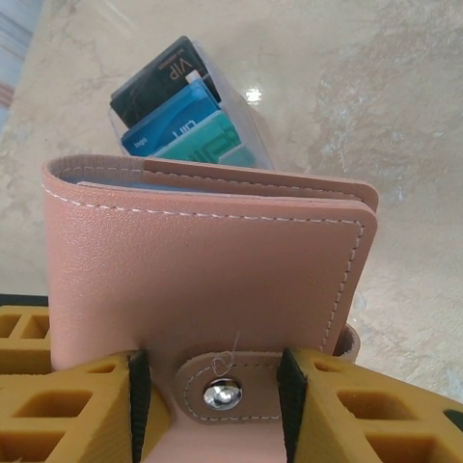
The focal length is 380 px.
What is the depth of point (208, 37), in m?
0.389
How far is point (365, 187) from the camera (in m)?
0.091
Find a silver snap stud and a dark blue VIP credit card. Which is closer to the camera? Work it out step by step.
Silver snap stud: pixel (222, 395), depth ≈ 9.4 cm
Dark blue VIP credit card: pixel (160, 79), depth ≈ 31.3 cm
Depths: 9.4 < 31.3
Closer to the camera: silver snap stud
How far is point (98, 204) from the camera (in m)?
0.071
